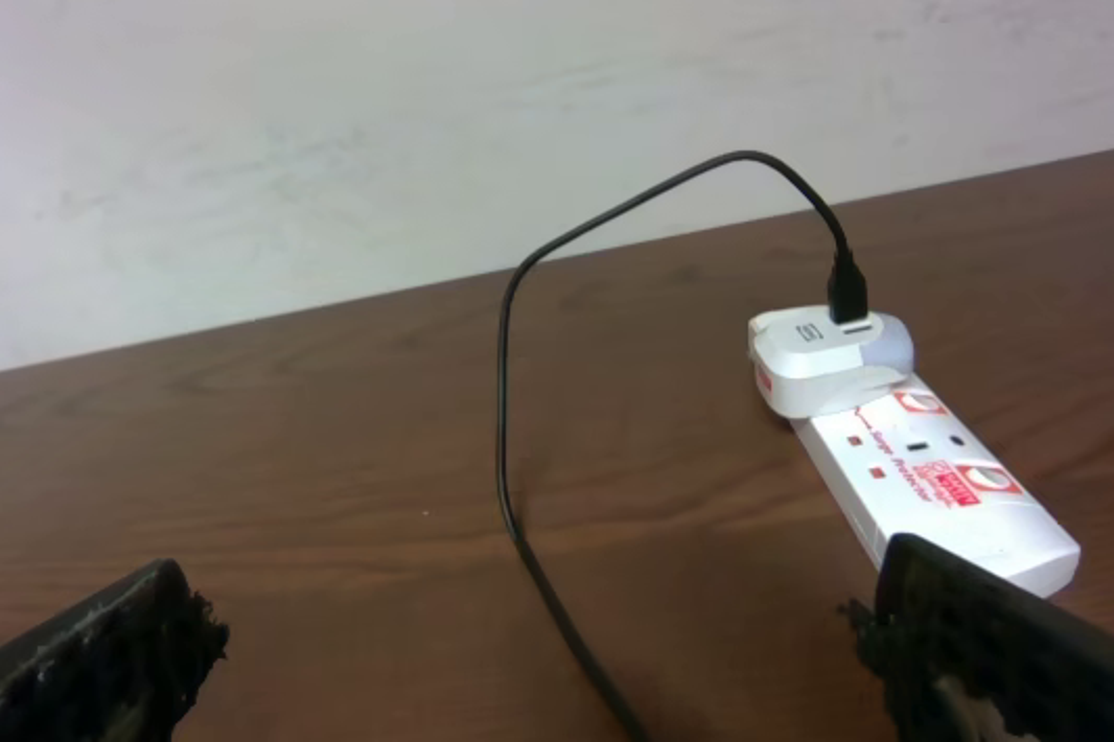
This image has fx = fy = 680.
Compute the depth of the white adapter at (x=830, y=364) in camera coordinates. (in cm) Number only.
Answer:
31.5
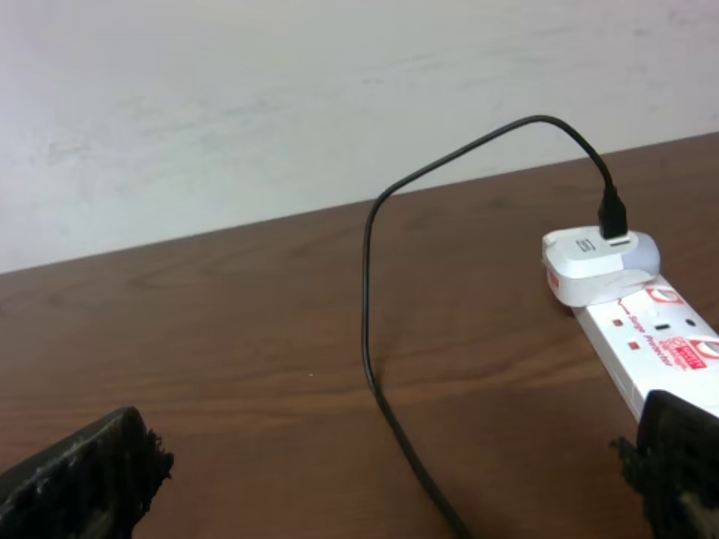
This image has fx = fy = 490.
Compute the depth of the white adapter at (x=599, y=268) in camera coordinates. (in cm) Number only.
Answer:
31.6
